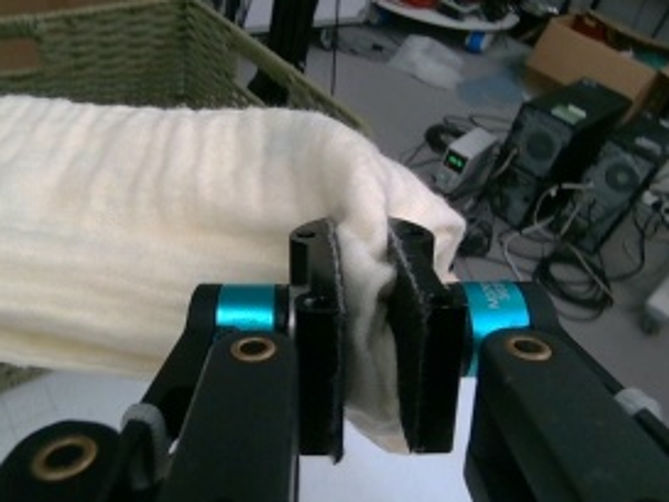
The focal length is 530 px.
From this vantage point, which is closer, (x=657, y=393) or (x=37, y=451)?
(x=37, y=451)

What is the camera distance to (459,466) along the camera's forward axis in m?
0.341

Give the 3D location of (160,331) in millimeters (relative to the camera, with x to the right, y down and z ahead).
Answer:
(-42, 20, 126)

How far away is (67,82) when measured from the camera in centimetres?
46.7

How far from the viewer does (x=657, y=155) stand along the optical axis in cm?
146.9

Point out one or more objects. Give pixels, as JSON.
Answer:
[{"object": "fabric", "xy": [89, 246]}]

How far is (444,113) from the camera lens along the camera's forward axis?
219.0 centimetres

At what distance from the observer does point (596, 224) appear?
5.239 ft

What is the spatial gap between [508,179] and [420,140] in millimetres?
464

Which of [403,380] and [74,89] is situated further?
[74,89]

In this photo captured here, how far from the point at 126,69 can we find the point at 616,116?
1520 millimetres

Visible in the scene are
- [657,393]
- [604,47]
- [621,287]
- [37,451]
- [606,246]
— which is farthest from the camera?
[604,47]

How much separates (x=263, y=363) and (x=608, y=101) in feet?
5.927

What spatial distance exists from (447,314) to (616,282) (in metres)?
1.729

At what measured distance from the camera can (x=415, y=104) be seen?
221.1 centimetres

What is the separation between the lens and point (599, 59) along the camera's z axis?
7.372 feet

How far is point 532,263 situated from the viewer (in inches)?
62.67

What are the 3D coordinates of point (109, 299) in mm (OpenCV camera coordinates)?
(-52, 11, 121)
